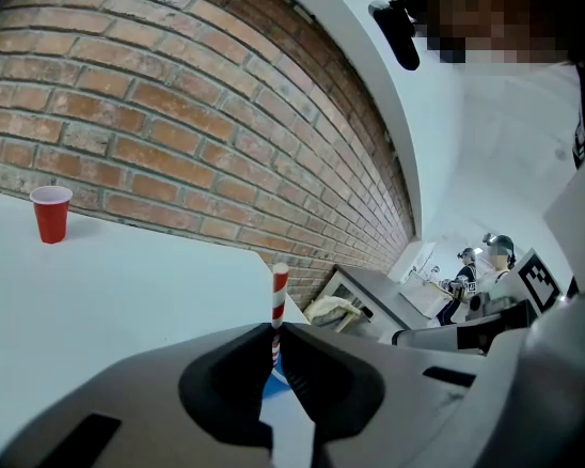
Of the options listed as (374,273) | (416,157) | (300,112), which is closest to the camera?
(300,112)

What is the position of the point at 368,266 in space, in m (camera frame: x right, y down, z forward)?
(0.735, 0.304, 1.474)

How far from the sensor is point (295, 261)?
0.725m

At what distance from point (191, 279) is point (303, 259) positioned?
55.2cm

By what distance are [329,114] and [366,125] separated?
22.9 centimetres

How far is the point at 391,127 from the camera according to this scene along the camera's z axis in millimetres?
592

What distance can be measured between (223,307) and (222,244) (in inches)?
9.79

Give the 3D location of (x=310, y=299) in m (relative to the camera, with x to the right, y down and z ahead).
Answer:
(0.125, 0.444, 1.046)

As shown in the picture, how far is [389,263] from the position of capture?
202.4 centimetres

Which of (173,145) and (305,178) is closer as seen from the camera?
(173,145)

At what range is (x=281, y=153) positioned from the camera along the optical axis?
44.1 centimetres

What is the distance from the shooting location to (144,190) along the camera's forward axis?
274mm

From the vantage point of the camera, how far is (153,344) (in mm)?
125

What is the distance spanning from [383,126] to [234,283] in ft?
2.944

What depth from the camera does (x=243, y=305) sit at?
0.932 feet

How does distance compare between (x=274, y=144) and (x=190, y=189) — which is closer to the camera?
(x=190, y=189)

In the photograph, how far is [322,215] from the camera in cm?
68.4
